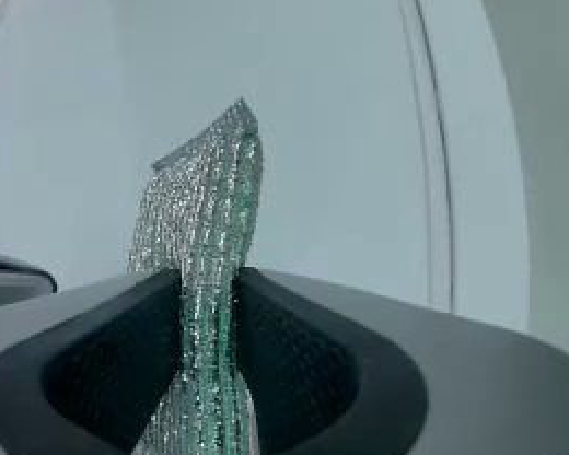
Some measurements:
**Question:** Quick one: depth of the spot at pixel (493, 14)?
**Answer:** 556 mm.

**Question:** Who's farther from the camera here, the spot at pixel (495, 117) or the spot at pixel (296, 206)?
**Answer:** The spot at pixel (296, 206).

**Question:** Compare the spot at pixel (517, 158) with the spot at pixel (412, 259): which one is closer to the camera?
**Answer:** The spot at pixel (517, 158).

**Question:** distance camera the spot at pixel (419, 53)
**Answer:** 453 mm.

